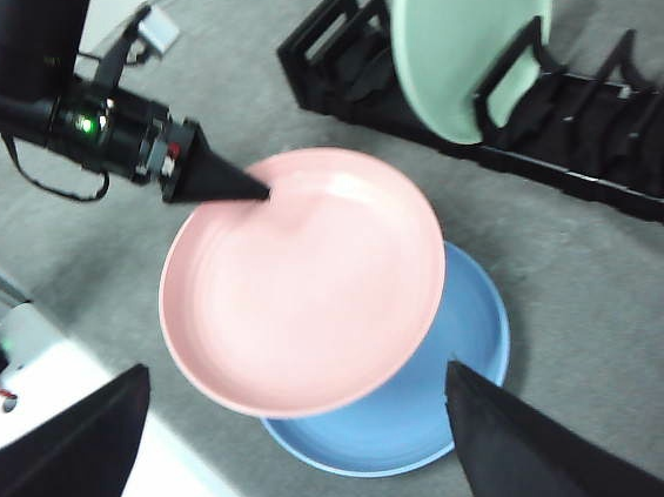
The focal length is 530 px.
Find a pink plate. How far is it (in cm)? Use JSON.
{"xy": [300, 296], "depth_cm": 37.1}
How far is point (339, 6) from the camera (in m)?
0.58
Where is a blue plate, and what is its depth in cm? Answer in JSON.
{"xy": [390, 431], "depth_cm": 37.7}
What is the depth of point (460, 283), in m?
0.41
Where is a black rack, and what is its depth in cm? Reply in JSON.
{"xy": [584, 136], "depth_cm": 42.7}
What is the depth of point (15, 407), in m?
0.51
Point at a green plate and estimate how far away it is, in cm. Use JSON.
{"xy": [456, 20], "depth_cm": 43.5}
